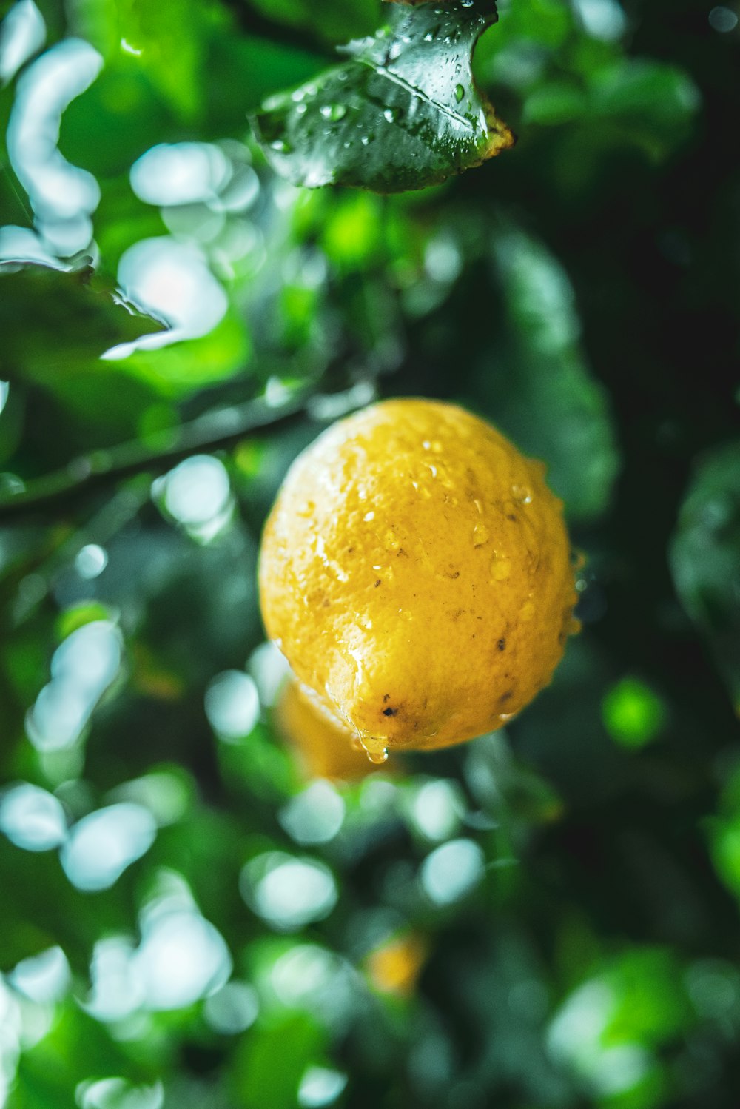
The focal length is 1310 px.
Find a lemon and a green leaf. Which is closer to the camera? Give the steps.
Lemon: at (416, 576), depth ≈ 25.2 cm
Green leaf: at (550, 378), depth ≈ 32.5 cm
Comparison: 25.2 < 32.5
Closer: lemon
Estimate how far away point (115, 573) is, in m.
0.393
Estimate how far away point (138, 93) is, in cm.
35.6
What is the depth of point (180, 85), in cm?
34.6
